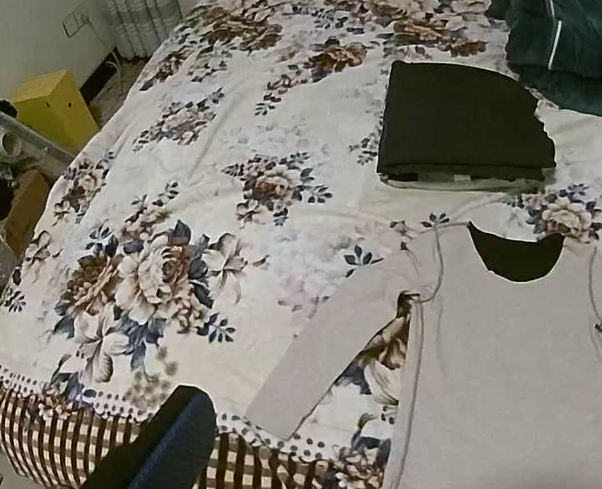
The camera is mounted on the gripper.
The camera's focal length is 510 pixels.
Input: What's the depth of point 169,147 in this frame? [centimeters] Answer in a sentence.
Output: Measured from the camera, point 169,147 is 116.6 cm away.
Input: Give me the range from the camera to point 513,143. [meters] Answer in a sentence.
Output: The camera is separated from point 513,143 by 0.858 m.
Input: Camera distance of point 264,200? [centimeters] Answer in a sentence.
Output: Along the camera's viewing axis, point 264,200 is 100.4 cm out.
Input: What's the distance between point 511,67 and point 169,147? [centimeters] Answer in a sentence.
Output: In the real scene, point 511,67 and point 169,147 are separated by 84.0 cm, point to point.
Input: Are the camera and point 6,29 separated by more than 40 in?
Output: yes
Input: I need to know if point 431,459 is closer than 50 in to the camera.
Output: yes
